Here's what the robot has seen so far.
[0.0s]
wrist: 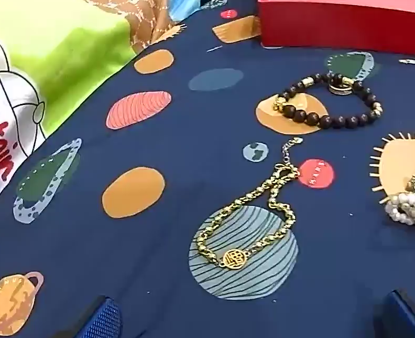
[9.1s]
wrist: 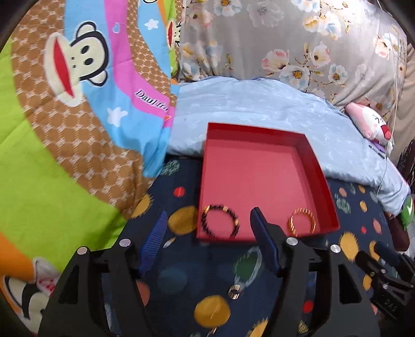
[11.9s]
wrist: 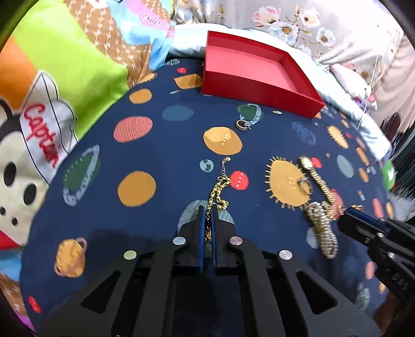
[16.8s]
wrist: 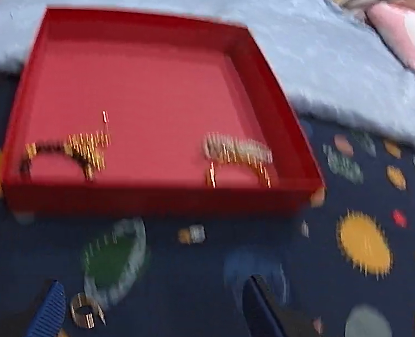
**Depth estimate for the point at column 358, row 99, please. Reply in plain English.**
The depth of the point at column 358, row 99 is 494 millimeters.

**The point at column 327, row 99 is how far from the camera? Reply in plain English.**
From the viewpoint of this photo, the point at column 327, row 99 is 445 millimeters away.

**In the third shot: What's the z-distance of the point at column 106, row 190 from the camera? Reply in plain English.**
The depth of the point at column 106, row 190 is 121 millimeters.

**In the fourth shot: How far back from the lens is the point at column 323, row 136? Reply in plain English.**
The point at column 323, row 136 is at a depth of 427 millimeters.

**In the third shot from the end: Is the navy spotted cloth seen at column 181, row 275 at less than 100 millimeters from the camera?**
Nope

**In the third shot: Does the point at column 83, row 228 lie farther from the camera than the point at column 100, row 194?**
Nope

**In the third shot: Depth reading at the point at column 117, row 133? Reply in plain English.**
The range from the camera to the point at column 117, row 133 is 163 millimeters.

